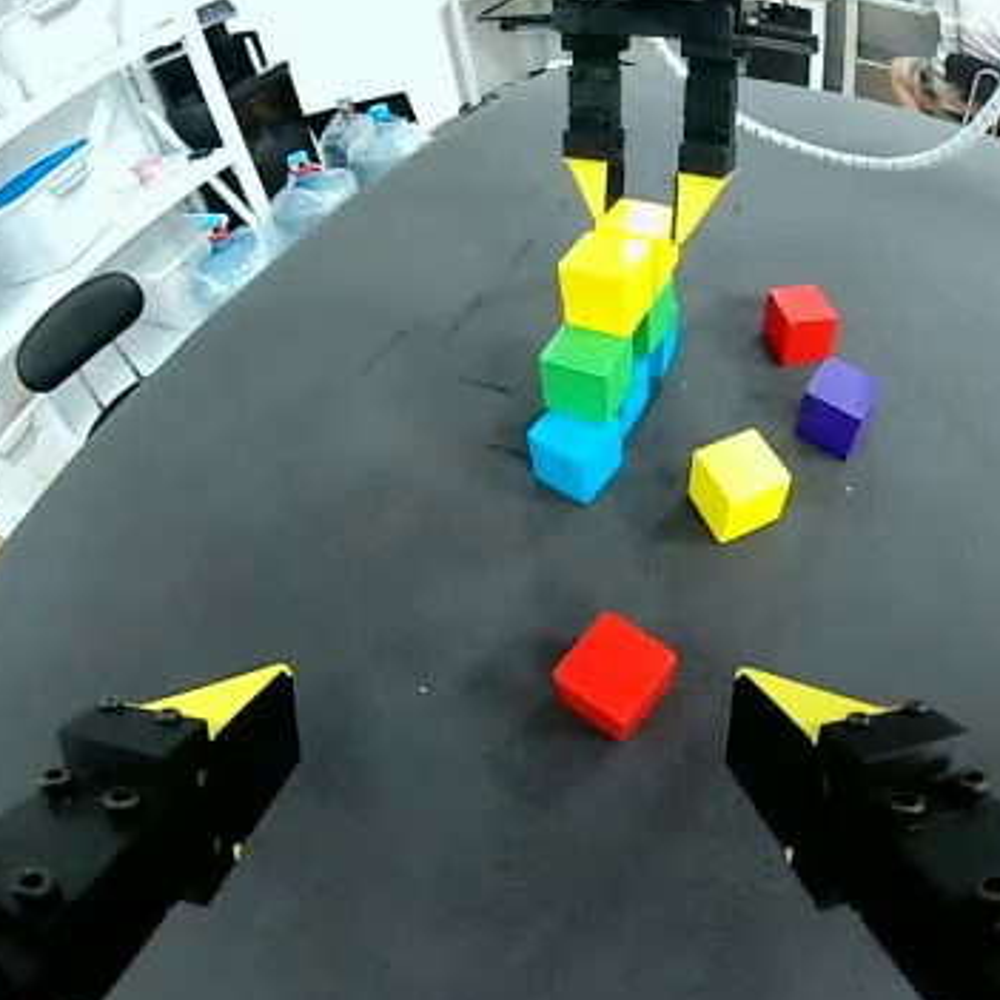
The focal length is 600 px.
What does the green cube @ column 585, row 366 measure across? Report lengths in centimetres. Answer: 3.7
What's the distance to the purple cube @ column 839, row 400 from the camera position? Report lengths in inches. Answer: 9.5
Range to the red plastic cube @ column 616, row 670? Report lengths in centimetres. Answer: 18.7
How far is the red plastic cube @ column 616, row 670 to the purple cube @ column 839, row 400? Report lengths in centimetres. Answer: 15.8
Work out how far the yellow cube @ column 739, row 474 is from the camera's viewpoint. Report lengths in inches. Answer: 8.9
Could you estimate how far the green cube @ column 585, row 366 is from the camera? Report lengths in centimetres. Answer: 23.6
